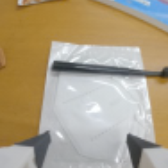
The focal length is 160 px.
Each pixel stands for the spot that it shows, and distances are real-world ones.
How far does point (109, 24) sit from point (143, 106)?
0.500 ft

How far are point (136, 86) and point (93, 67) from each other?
0.212 ft

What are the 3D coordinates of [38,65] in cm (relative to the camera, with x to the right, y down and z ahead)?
(-6.5, -2.6, 21.6)

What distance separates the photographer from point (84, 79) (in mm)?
206

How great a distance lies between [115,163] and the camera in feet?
0.53

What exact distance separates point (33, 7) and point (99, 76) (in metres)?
0.19

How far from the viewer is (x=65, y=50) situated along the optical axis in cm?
22.2

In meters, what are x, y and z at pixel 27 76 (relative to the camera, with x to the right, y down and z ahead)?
(-0.078, -0.010, 0.208)

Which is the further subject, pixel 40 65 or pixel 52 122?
pixel 40 65

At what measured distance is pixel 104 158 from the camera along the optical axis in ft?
0.54

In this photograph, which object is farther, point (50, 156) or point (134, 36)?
point (134, 36)

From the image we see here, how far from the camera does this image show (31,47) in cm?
22.9

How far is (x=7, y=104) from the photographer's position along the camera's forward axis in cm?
18.9

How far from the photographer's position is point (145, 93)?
0.661 feet

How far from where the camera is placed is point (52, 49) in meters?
0.22

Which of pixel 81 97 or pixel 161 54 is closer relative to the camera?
pixel 81 97

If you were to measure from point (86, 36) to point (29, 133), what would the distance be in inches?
6.59
